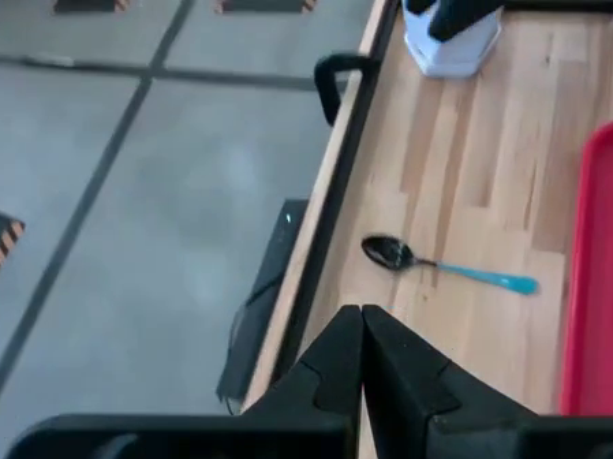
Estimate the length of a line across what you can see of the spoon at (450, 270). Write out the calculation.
Actual size ≈ 19.8 cm
Opposite edges: (362, 245), (527, 293)
Size in pixels = √((527 - 362)² + (293 - 245)²) = 172 px
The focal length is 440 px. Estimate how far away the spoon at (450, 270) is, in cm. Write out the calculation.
Distance from the camera = focal length · actual size / size in pixels = 440 · 19.8 / 172 = 50.7 cm
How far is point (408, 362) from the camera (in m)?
0.074
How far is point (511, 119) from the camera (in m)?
0.588
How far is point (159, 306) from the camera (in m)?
1.575
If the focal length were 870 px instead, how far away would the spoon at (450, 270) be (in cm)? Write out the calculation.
Distance from the camera = focal length · actual size / size in pixels = 870 · 19.8 / 172 = 100.2 cm
